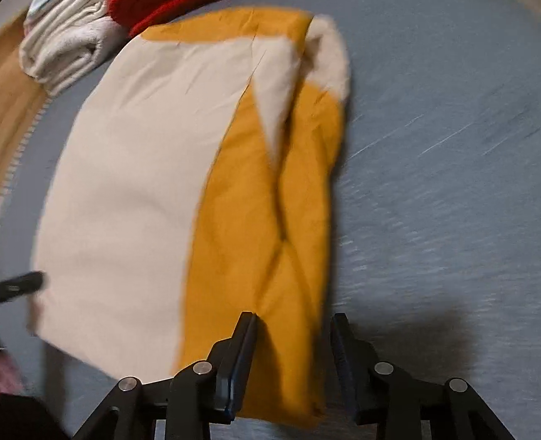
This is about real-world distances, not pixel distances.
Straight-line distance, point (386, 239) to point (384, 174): 5 cm.
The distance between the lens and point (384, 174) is 17 cm.
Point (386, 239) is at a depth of 15 cm.
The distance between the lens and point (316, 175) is 14 cm.
